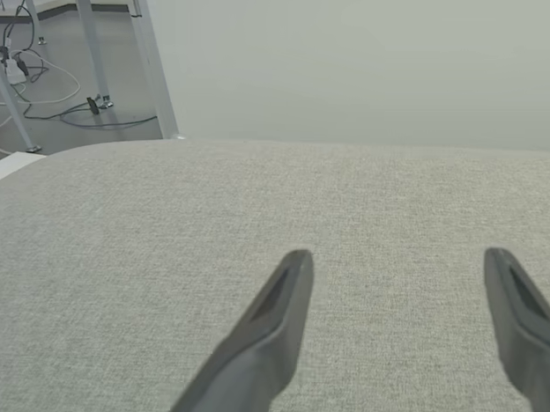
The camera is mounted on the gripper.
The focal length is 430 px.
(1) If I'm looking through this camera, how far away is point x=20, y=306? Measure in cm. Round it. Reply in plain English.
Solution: Maybe 27 cm.
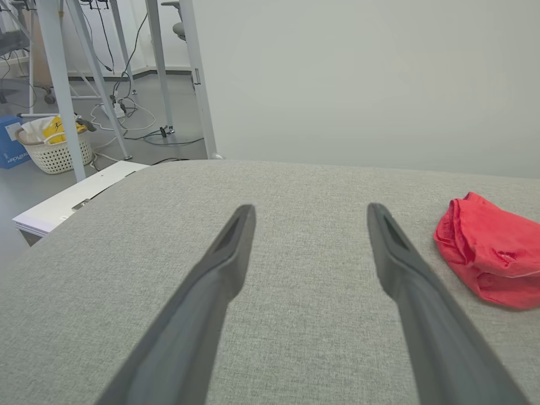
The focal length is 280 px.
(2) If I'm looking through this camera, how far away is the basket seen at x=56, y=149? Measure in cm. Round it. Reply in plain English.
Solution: Maybe 125 cm.
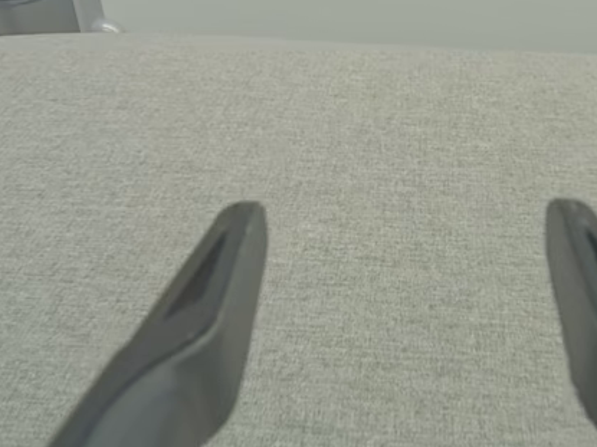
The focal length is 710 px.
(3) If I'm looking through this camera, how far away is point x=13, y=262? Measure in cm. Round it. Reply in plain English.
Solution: Maybe 27 cm.
